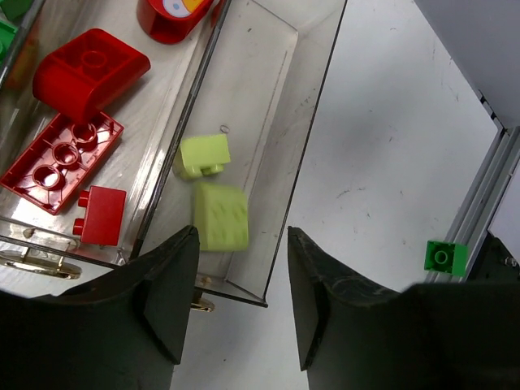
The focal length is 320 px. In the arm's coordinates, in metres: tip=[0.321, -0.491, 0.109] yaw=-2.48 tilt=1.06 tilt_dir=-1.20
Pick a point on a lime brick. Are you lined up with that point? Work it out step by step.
Lime brick: at (203, 156)
Where the gripper would land if it went straight down: (190, 232)
Offset right in the image: about -0.001 m
Offset up in the image: about 0.049 m
Image right, in the arm's axes = (cos(yaw), sin(yaw)) = (cos(-2.48), sin(-2.48)) = (-0.789, -0.614)
Image up, in the arm's axes = (-sin(yaw), cos(yaw)) = (0.614, -0.789)
Move = offset right * image right + offset up * image up = -0.001 * (-0.789, -0.614) + 0.049 * (0.614, -0.789) = (0.031, -0.038) m
Target = tip + move = (0.321, -0.491) + (0.031, -0.038) = (0.352, -0.529) m
Distance to move = sqrt(0.031^2 + (-0.038)^2) = 0.049 m
Lined up (within 0.02 m)? 0.049 >= 0.02, so no
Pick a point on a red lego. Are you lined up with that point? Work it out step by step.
Red lego: at (100, 227)
Where the gripper would land if it went straight down: (190, 232)
Offset right in the image: about -0.060 m
Offset up in the image: about 0.003 m
Image right, in the arm's axes = (cos(yaw), sin(yaw)) = (cos(-2.48), sin(-2.48)) = (-0.789, -0.614)
Image up, in the arm's axes = (-sin(yaw), cos(yaw)) = (0.614, -0.789)
Move = offset right * image right + offset up * image up = -0.060 * (-0.789, -0.614) + 0.003 * (0.614, -0.789) = (0.049, 0.034) m
Target = tip + move = (0.321, -0.491) + (0.049, 0.034) = (0.370, -0.457) m
Distance to move = sqrt(0.049^2 + 0.034^2) = 0.060 m
Lined up (within 0.02 m)? 0.060 >= 0.02, so no
